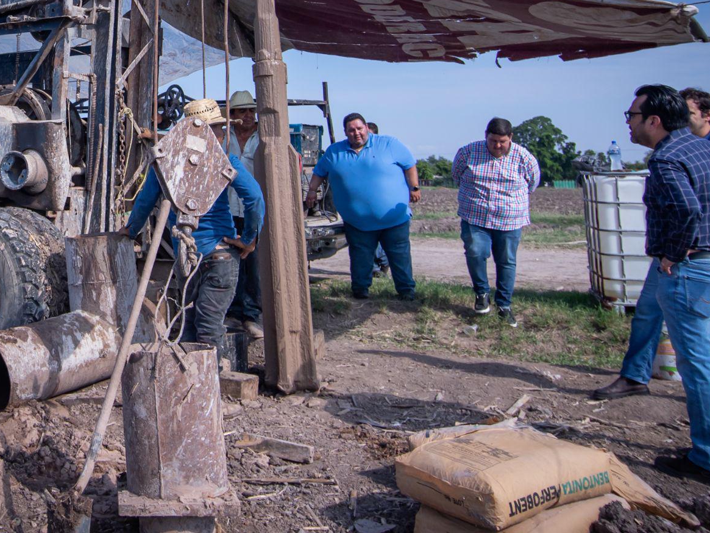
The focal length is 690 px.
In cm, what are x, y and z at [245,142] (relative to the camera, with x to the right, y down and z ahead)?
(-105, -118, 655)

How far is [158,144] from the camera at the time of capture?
3098 millimetres

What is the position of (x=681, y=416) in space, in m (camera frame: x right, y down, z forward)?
(2.10, 0.96, 4.63)

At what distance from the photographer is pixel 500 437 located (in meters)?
3.21

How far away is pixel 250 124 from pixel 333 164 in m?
1.17

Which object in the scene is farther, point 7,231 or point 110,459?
point 7,231

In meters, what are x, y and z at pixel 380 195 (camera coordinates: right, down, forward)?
(0.26, -0.72, 7.06)

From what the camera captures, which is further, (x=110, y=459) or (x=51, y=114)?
(x=51, y=114)

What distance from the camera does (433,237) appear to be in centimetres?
1676

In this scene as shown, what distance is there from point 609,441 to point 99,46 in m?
4.48

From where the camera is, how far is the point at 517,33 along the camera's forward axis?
5.74m

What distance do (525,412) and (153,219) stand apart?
10.7 ft

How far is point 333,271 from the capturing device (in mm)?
11487

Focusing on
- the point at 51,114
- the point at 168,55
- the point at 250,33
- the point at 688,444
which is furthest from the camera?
the point at 168,55

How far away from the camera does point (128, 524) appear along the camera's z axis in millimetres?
2958

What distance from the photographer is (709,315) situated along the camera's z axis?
367cm

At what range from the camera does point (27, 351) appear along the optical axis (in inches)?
156

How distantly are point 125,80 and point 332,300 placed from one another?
3.15m

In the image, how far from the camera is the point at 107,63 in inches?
202

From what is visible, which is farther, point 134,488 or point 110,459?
point 110,459

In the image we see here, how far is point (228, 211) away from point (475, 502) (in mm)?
2681

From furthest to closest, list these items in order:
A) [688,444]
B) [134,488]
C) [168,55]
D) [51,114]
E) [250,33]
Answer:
[168,55] → [250,33] → [51,114] → [688,444] → [134,488]

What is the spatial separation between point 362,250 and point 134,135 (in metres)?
2.89
